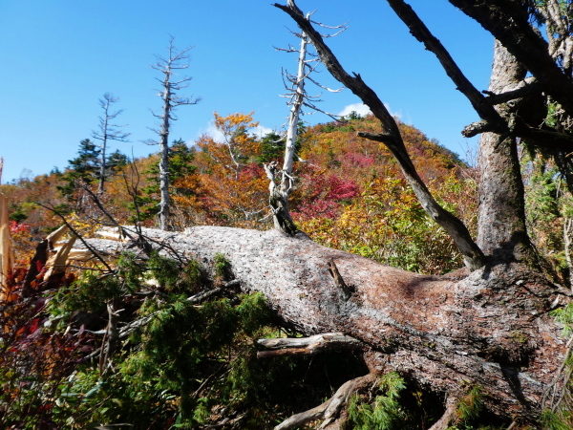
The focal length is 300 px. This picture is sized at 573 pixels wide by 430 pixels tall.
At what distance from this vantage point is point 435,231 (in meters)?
4.27

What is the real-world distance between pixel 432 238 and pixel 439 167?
14594 millimetres

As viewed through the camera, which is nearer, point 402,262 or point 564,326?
point 564,326

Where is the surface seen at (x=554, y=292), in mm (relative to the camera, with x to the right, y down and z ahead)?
(1549, 450, 1758)

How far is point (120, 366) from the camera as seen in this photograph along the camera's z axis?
7.76 ft

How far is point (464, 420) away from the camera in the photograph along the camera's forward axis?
1862 mm

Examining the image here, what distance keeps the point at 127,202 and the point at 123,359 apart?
1596 centimetres

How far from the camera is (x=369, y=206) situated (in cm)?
512

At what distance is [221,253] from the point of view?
123 inches

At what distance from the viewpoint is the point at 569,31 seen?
1883mm

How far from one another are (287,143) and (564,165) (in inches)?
317

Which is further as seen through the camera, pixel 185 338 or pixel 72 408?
pixel 185 338

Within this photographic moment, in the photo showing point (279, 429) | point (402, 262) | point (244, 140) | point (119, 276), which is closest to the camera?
point (279, 429)

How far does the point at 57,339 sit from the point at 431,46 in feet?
10.2

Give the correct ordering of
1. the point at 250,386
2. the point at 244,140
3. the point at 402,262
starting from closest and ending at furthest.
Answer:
the point at 250,386, the point at 402,262, the point at 244,140

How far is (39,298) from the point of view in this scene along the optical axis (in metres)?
2.49

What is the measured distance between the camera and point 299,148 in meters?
20.2

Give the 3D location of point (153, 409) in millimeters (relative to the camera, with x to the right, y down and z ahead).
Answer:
(-1022, 1491, 2332)

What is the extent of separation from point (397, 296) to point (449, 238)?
8.35 ft

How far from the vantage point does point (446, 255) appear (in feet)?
14.0

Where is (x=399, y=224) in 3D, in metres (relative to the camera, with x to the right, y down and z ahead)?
(1.63, 0.13, 4.39)

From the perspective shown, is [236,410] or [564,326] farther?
[236,410]

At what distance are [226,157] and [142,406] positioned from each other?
45.4 ft
